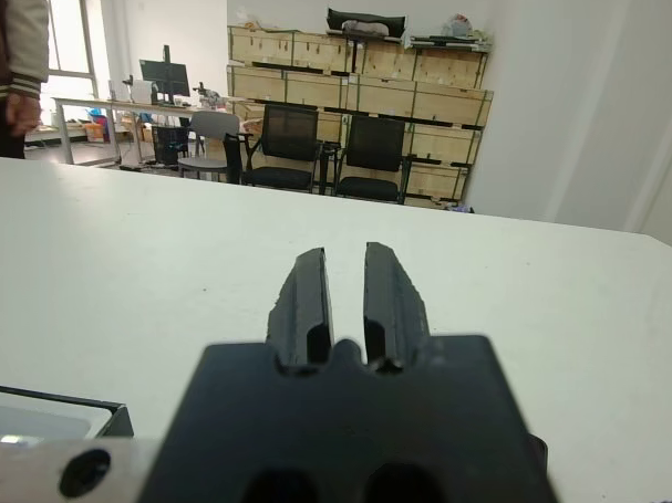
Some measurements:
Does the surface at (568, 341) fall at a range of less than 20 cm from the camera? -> no
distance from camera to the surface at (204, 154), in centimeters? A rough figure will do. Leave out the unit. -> 254
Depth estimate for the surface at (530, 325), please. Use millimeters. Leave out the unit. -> 278
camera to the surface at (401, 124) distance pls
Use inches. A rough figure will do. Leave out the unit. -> 95
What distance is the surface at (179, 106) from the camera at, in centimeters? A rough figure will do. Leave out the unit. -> 296
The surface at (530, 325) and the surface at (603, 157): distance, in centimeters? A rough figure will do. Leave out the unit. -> 247
